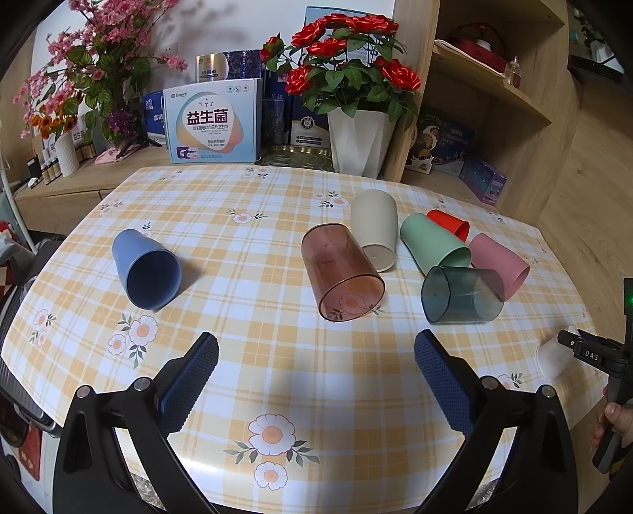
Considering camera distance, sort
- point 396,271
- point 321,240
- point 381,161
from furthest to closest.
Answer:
point 381,161
point 396,271
point 321,240

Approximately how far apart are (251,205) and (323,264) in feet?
0.749

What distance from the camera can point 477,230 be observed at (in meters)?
0.450

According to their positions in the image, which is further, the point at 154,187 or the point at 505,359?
the point at 154,187

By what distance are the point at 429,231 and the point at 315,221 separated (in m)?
0.178

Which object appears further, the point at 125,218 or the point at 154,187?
the point at 154,187

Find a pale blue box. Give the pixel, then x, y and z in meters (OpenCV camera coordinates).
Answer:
(213, 123), at (-0.265, -0.366, 0.524)

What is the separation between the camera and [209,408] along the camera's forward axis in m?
0.171

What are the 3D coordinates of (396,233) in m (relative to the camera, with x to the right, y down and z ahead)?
(0.108, -0.040, 0.311)

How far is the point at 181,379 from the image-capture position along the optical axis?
2.80 inches

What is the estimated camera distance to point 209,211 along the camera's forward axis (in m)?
0.380

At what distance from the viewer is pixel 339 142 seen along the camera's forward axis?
516mm

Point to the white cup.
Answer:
(554, 358)

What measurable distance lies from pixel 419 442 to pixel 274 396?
5.61 inches

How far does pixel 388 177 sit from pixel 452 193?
0.258 m

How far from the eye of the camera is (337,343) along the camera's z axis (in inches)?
9.32

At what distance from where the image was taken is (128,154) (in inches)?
26.31

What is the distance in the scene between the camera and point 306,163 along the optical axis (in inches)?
24.96

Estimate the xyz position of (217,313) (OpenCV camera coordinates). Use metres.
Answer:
(-0.105, 0.054, 0.244)
